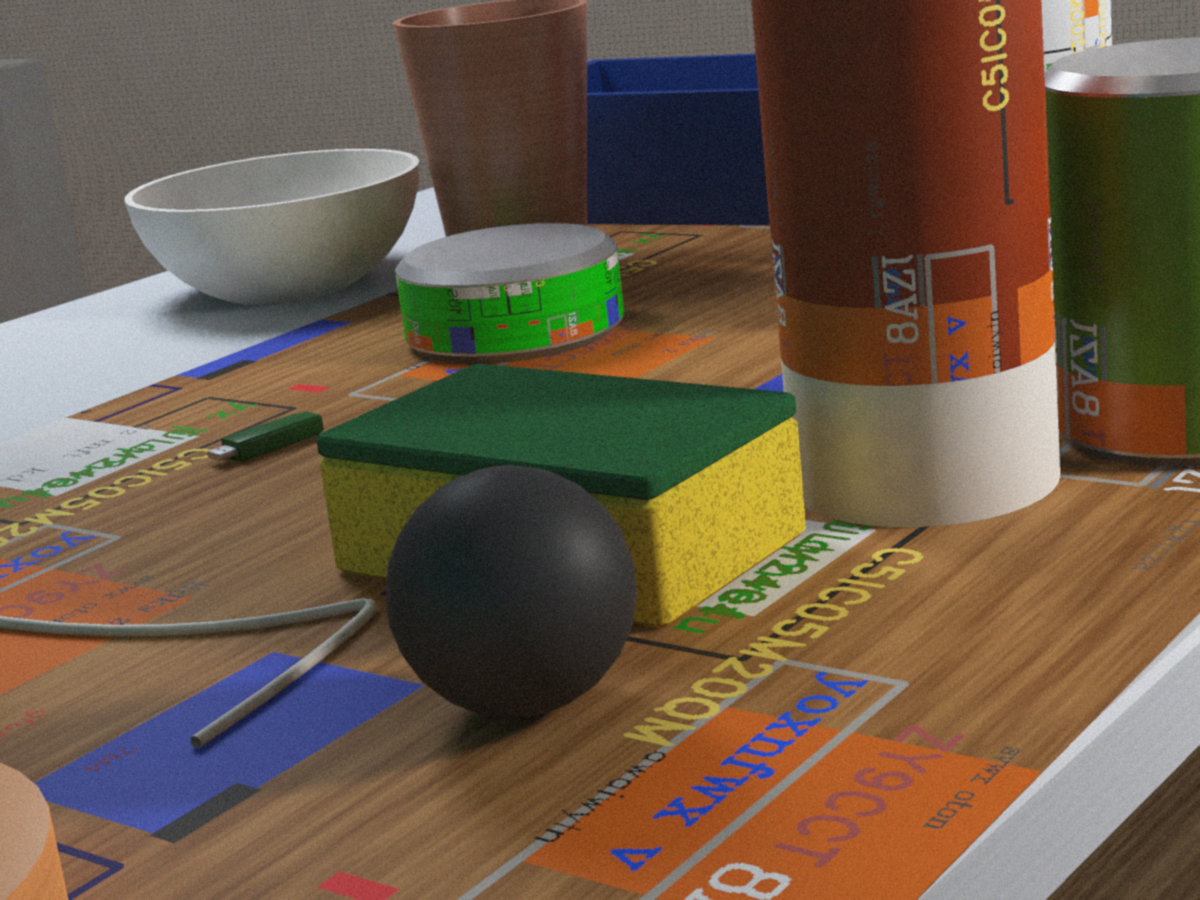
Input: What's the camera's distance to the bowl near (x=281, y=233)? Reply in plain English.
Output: The camera sees the bowl near (x=281, y=233) at a depth of 85.1 cm.
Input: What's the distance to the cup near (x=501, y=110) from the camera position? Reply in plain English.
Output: The distance from the camera to the cup near (x=501, y=110) is 84.1 cm.
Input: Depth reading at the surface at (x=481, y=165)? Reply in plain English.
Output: The surface at (x=481, y=165) is at a depth of 85.2 cm.
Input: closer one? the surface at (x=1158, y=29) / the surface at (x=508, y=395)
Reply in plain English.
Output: Of the surface at (x=1158, y=29) and the surface at (x=508, y=395), the lower depth value goes to the surface at (x=508, y=395).
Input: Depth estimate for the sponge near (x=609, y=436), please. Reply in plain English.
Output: The depth of the sponge near (x=609, y=436) is 53.1 cm.
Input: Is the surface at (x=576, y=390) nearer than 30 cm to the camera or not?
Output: no
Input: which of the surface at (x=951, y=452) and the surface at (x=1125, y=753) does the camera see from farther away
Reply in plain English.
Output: Between the surface at (x=951, y=452) and the surface at (x=1125, y=753), the greater distance from the camera belongs to the surface at (x=951, y=452).
